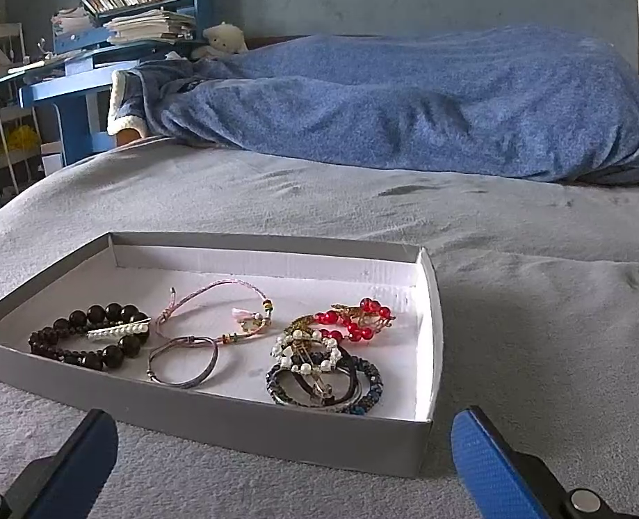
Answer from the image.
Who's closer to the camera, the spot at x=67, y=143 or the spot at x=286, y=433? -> the spot at x=286, y=433
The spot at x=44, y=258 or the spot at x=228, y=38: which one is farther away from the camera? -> the spot at x=228, y=38
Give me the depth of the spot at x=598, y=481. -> approx. 15.7 centimeters
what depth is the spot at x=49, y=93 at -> approx. 137.4 centimeters
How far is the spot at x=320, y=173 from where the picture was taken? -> approx. 78.6 centimeters
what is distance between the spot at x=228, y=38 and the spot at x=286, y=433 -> approx. 168.2 centimeters
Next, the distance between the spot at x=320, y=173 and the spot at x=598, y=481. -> approx. 69.6 centimeters
